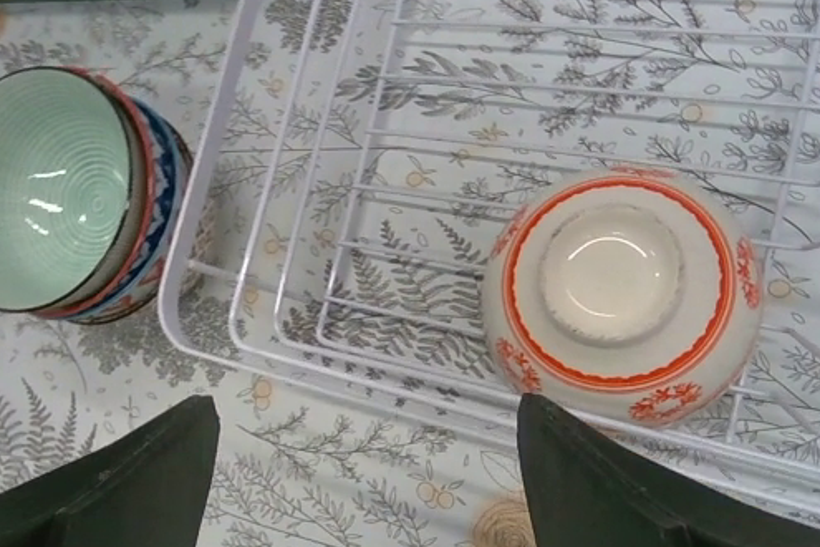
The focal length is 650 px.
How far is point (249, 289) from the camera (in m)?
0.368
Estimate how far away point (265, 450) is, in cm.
35.1
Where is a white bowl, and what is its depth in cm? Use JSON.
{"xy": [623, 282], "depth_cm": 22.2}
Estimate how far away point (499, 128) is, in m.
0.330
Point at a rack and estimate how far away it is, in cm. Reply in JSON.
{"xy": [512, 55], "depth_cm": 33.2}
